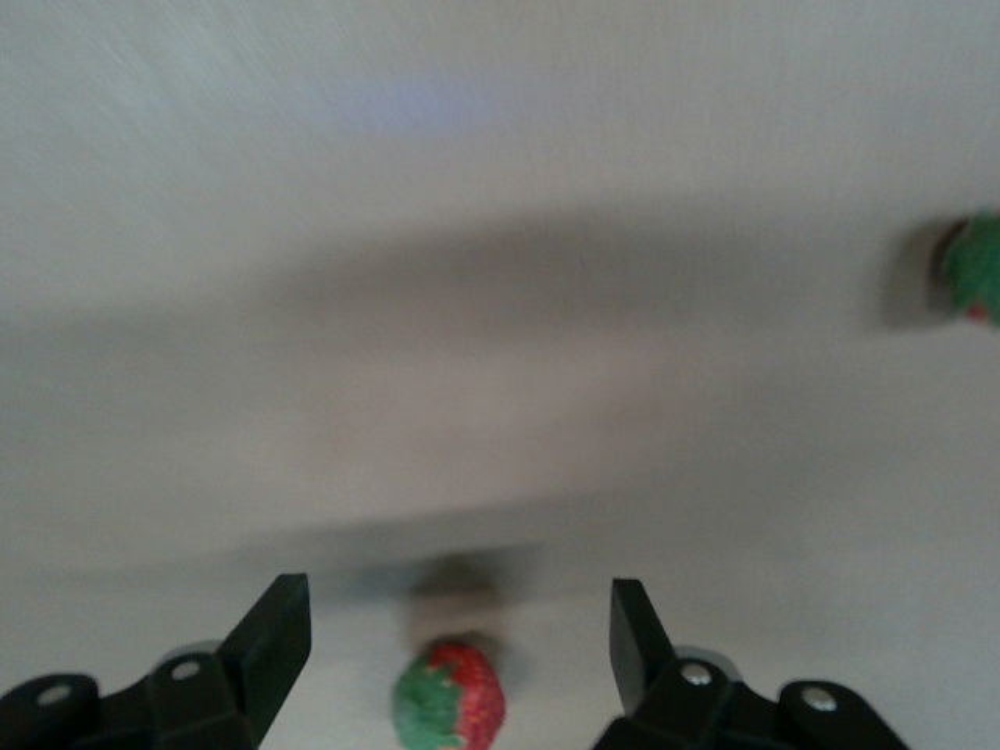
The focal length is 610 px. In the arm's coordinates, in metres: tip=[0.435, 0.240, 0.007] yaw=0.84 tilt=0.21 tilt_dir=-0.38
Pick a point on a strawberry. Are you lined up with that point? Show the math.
Strawberry: at (450, 697)
Going straight down, the gripper lands at: (463, 565)
Error right in the picture ~ -0.005 m
Error up in the picture ~ -0.029 m
Picture right, in the arm's axes = (cos(yaw), sin(yaw)) = (cos(0.84), sin(0.84)) = (0.667, 0.745)
Picture up, in the arm's axes = (-sin(yaw), cos(yaw)) = (-0.745, 0.667)
Move = error right * picture right + error up * picture up = -0.005 * (0.667, 0.745) + (-0.029) * (-0.745, 0.667) = (0.018, -0.023) m
Goal = tip + move = (0.435, 0.240) + (0.018, -0.023) = (0.453, 0.217) m
Length of the move = sqrt(0.018**2 + (-0.023)**2) = 0.029 m
Lined up (within 0.02 m)? 0.029 >= 0.02, so no
